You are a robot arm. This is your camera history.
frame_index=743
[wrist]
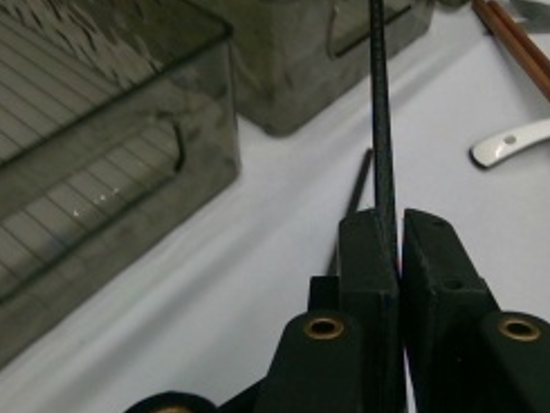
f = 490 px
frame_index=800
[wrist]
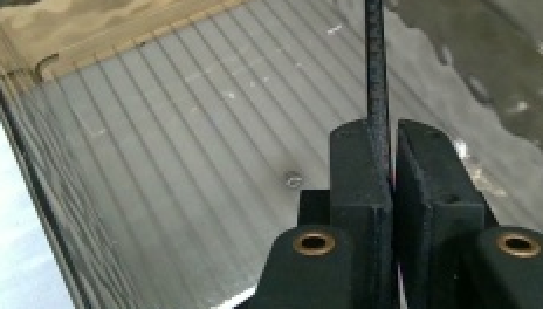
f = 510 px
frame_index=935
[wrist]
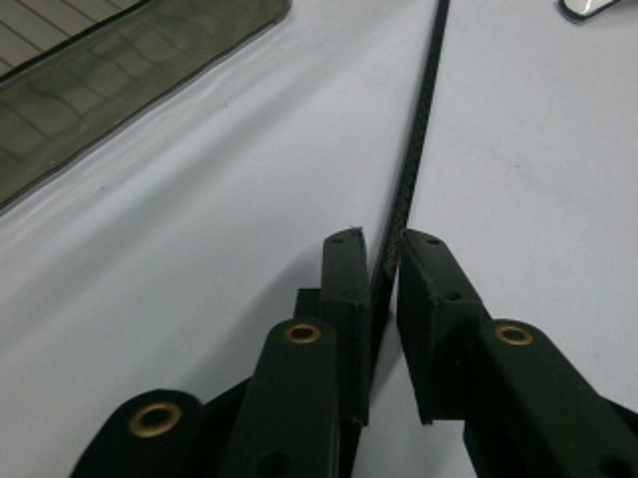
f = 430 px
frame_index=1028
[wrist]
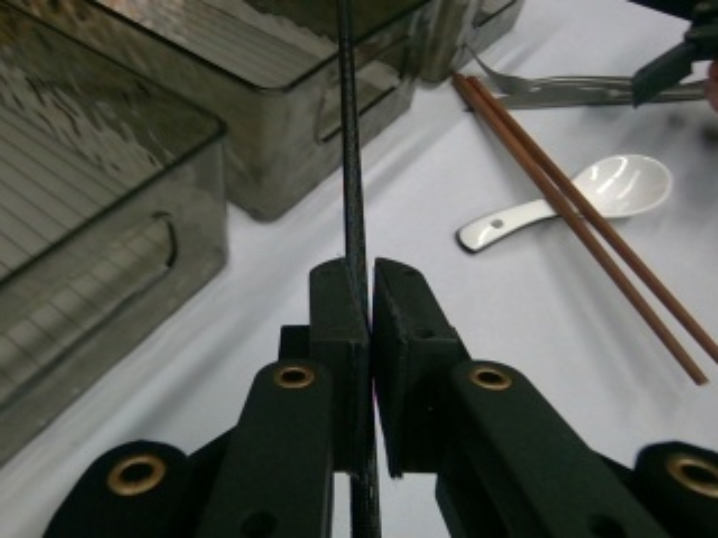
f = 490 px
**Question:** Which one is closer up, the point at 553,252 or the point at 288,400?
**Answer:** The point at 288,400.

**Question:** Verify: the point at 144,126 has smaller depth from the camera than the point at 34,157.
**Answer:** Yep.

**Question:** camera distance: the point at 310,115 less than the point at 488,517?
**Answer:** Nope.

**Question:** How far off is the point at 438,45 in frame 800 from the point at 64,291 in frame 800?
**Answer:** About 7.0 inches.

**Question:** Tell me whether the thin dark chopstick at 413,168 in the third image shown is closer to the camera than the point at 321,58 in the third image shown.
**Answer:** Yep.

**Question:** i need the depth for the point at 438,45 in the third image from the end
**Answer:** About 8.1 inches.

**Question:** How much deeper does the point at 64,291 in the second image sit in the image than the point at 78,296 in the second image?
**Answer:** About 3.1 inches.

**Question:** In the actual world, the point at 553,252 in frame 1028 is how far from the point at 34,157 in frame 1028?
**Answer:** About 11.1 inches.

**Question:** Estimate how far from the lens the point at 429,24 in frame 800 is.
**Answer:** About 8.1 inches.

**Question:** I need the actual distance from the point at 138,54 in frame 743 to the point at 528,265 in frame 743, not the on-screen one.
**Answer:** About 8.2 inches.

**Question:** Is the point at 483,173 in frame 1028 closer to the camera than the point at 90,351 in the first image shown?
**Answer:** Nope.

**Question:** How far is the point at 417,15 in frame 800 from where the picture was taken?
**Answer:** About 8.3 inches.

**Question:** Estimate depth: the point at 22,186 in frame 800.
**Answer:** About 9.1 inches.

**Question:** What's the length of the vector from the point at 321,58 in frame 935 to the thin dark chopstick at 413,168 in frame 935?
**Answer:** About 2.2 inches.

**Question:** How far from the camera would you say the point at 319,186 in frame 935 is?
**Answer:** About 5.1 inches.

